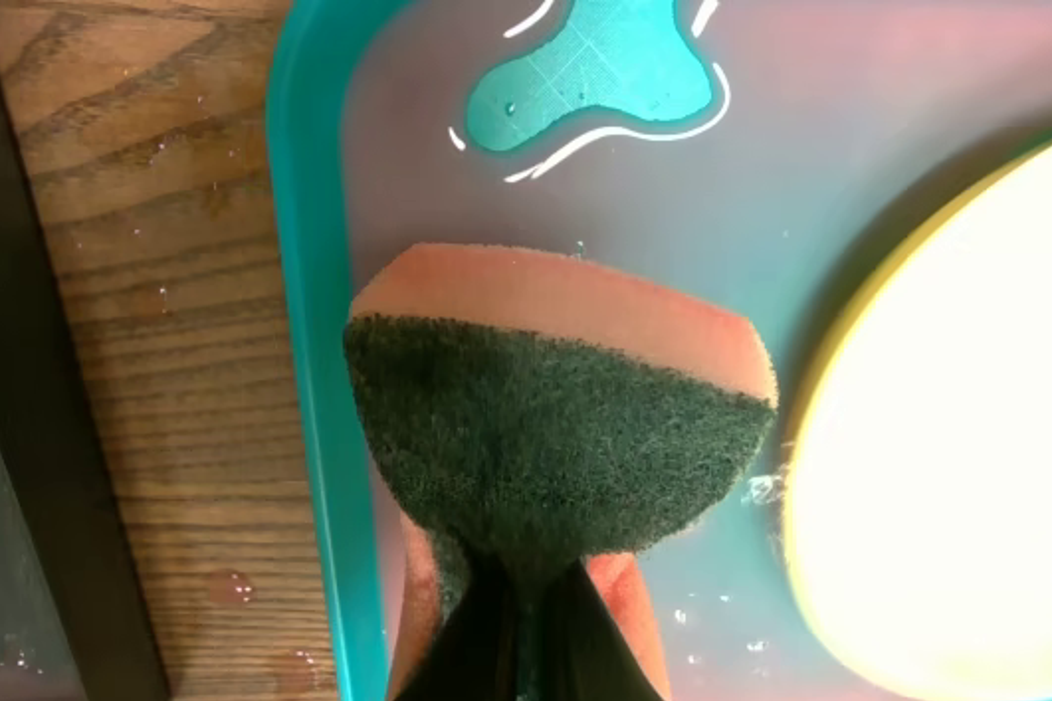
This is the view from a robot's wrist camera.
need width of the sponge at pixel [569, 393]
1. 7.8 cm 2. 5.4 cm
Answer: 2
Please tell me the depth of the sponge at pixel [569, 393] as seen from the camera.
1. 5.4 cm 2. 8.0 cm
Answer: 2
